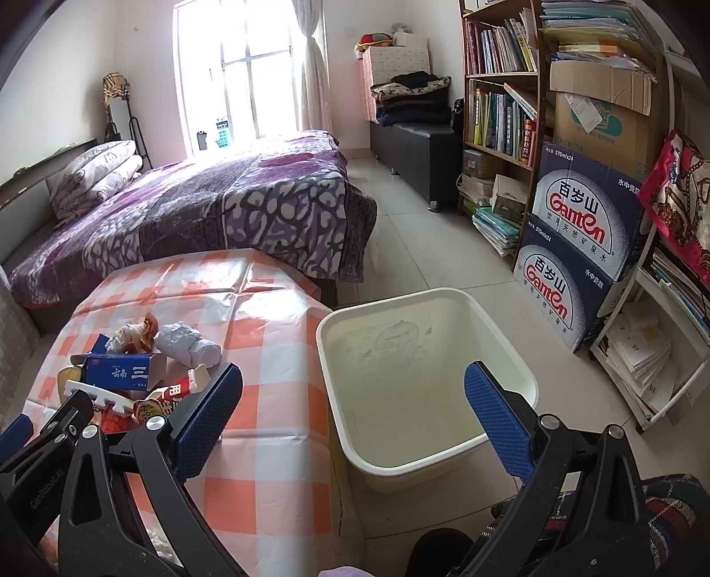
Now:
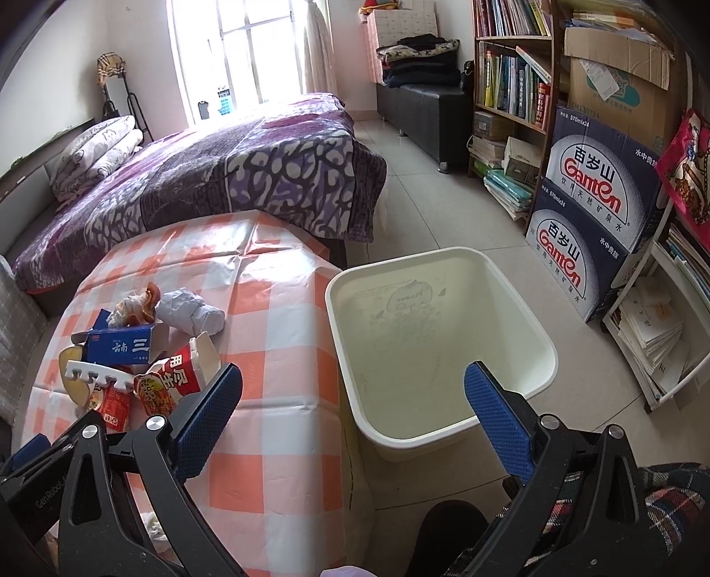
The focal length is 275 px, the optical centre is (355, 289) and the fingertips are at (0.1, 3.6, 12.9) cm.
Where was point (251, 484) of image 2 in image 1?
[244, 507]
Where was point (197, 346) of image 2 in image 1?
[196, 378]
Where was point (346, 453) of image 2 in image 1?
[335, 482]
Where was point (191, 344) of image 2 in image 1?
[190, 375]
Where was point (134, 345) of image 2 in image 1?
[133, 372]
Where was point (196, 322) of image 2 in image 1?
[194, 354]
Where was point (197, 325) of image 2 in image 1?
[194, 357]
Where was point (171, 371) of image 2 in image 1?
[170, 399]
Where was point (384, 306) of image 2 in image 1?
[372, 345]
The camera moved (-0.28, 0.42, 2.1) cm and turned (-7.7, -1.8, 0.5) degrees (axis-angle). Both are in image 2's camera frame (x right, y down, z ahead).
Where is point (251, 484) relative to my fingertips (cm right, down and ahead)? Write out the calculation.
In image 1: (244, 507)
Lens distortion: too large to triangulate
Depth by eye ≈ 17.5 cm
Right of the camera ≈ -8.7 cm
Down from the camera ≈ 16.4 cm
Offset = (right, down, depth) − fingertips = (-8.7, 16.4, 17.5) − (0.1, 3.6, 12.9) = (-8.8, 12.8, 4.6) cm
Between the fingers? no
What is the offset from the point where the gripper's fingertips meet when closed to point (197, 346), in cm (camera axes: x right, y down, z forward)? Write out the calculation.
In image 1: (196, 378)
Lens distortion: too large to triangulate
Depth by eye ≈ 22.0 cm
Right of the camera ≈ -14.6 cm
Down from the camera ≈ 5.3 cm
Offset = (right, down, depth) − fingertips = (-14.6, 5.3, 22.0) − (0.1, 3.6, 12.9) = (-14.7, 1.7, 9.1) cm
Between the fingers? no
